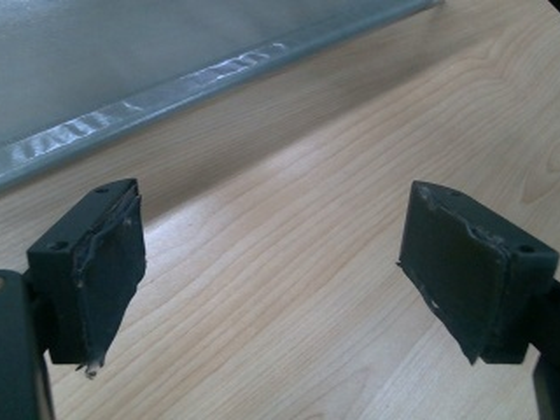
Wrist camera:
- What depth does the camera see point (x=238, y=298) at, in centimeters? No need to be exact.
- Roughly 22 cm.
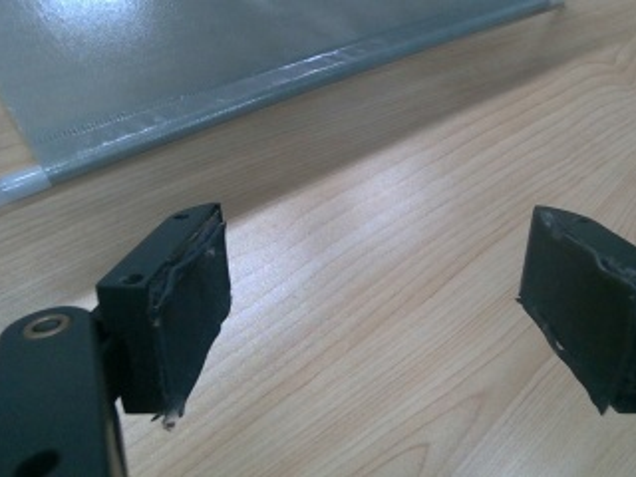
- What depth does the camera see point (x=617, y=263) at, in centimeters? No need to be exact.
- Roughly 7 cm.
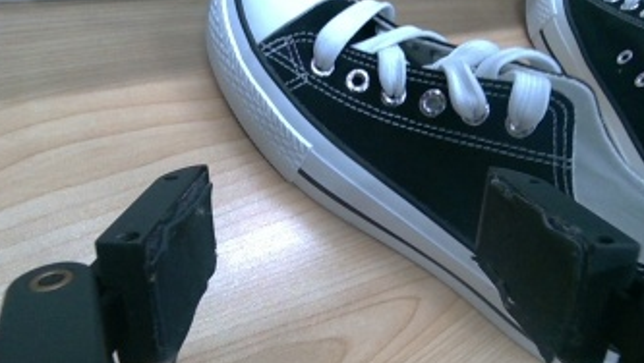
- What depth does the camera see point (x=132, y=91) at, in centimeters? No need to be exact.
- Roughly 19 cm.
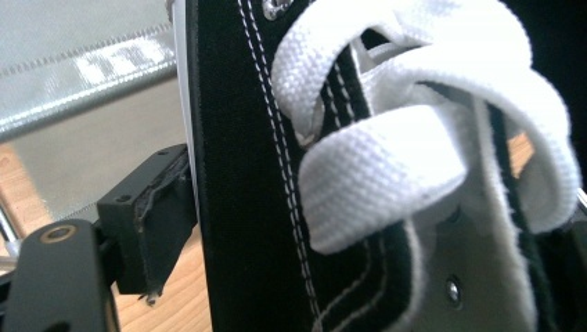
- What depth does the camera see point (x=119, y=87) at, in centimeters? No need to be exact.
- Roughly 32 cm.
